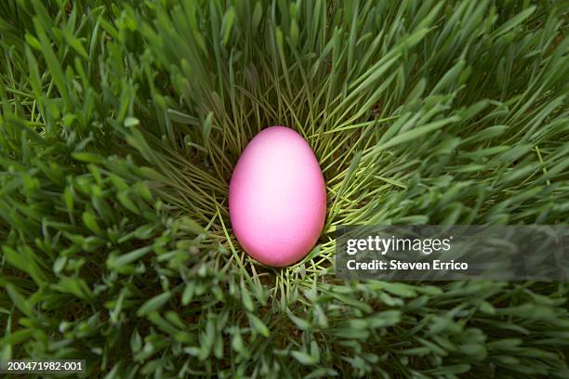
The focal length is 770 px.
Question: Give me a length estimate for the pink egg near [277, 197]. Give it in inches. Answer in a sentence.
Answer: In the real world, the longest dimension of the pink egg near [277, 197] is about 2 inches.

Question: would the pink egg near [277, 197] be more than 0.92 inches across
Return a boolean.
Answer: True

